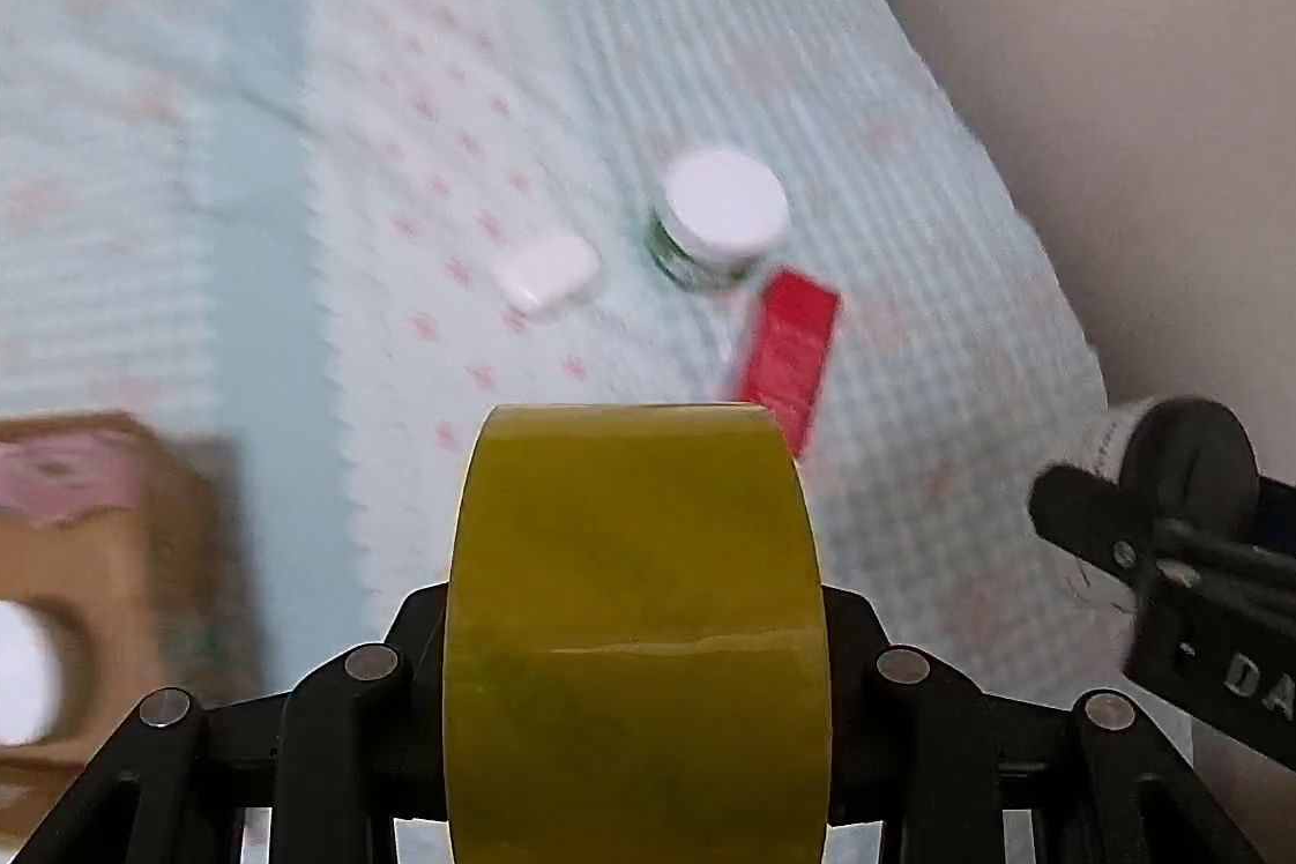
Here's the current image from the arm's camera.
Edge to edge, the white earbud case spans 5cm.
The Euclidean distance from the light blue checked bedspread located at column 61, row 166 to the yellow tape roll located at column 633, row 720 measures 47cm.
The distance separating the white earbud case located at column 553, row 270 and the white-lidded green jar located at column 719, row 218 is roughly 9cm.
